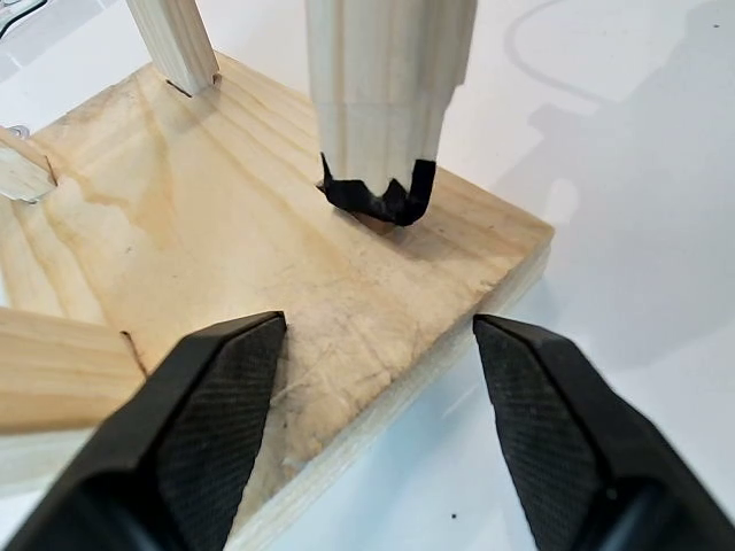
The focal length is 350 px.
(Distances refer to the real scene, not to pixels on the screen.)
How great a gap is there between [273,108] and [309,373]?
5.45 inches

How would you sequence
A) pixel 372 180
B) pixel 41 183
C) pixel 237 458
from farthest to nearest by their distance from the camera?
pixel 41 183 → pixel 372 180 → pixel 237 458

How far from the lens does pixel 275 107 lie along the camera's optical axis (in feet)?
0.555

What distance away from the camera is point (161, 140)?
0.172 metres

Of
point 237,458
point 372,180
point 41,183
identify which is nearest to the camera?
point 237,458

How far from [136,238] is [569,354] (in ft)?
0.519

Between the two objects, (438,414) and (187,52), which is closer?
(438,414)

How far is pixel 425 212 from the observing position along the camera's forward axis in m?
0.117

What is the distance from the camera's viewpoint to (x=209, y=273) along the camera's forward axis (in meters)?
0.125

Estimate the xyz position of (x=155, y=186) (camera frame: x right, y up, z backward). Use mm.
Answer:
(-98, 51, -156)

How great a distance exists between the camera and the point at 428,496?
109mm

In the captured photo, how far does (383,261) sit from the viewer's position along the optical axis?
4.37 inches

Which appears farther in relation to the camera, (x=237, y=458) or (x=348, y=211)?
(x=348, y=211)

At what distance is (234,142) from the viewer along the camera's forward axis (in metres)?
0.161

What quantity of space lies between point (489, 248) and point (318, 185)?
0.069m

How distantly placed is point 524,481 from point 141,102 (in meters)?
0.246

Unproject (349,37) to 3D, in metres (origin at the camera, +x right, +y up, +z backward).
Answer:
(-0.005, 0.053, -0.071)

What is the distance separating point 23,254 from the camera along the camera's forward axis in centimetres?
14.8

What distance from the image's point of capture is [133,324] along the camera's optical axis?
0.120 metres

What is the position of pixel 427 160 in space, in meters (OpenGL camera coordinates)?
(0.015, 0.039, -0.096)

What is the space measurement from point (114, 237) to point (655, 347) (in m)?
0.209

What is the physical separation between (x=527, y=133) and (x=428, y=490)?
168 millimetres
